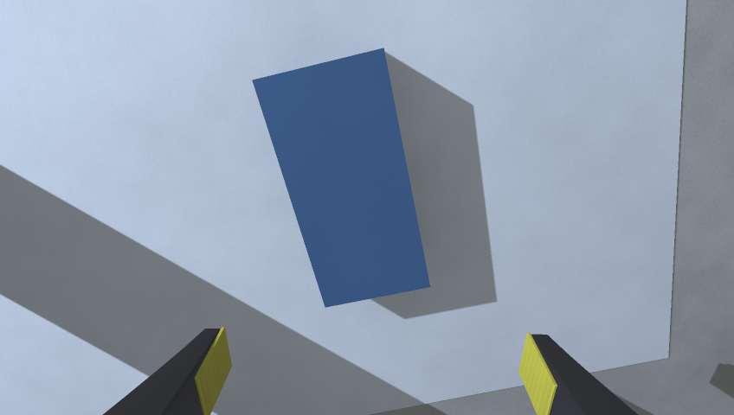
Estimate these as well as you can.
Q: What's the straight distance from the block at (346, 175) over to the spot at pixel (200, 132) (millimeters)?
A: 66 mm
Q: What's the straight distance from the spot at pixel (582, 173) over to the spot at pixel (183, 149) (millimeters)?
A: 167 mm
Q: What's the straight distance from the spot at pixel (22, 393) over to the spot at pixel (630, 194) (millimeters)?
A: 320 mm
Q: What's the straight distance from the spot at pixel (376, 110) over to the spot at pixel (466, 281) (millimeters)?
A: 97 mm
